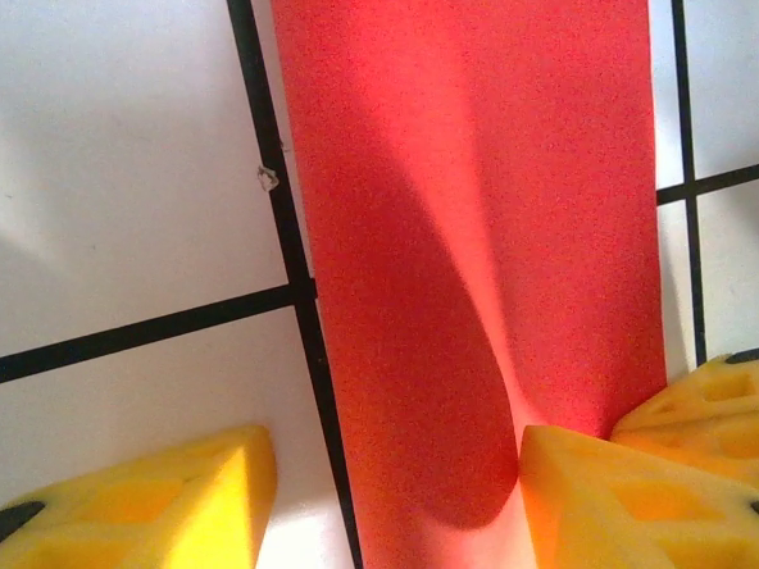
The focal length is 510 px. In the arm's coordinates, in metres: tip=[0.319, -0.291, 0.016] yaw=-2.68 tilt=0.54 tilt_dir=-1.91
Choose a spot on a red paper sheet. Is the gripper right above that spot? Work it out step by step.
Red paper sheet: pixel (471, 91)
Where the gripper would land: (385, 442)
Error right in the image ≈ 0.018 m
Error up in the image ≈ 0.067 m
Image right, in the arm's axes = (cos(yaw), sin(yaw)) = (cos(-2.68), sin(-2.68)) = (-0.895, -0.445)
Image up, in the arm's axes = (-sin(yaw), cos(yaw)) = (0.445, -0.895)
Move = error right × image right + error up × image up = 0.018 × (-0.895, -0.445) + 0.067 × (0.445, -0.895) = (0.014, -0.068) m
Goal = tip + move = (0.319, -0.291) + (0.014, -0.068) = (0.333, -0.359) m
Distance to move = √(0.014² + (-0.068)²) = 0.069 m
Lined up (within 0.02 m)? 0.069 ≥ 0.02, so no
